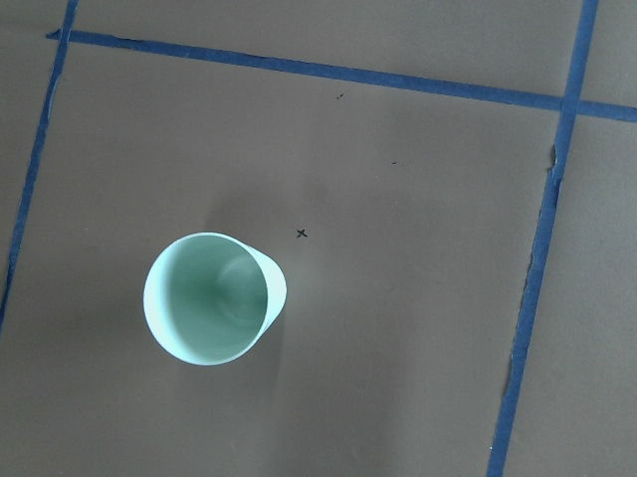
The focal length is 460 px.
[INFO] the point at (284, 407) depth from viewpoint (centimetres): 33.5
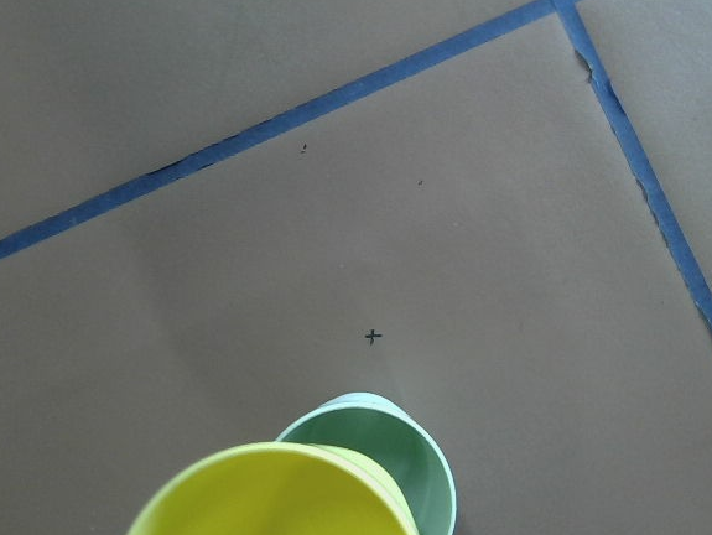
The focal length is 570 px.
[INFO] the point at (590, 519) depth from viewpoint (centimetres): 29.0
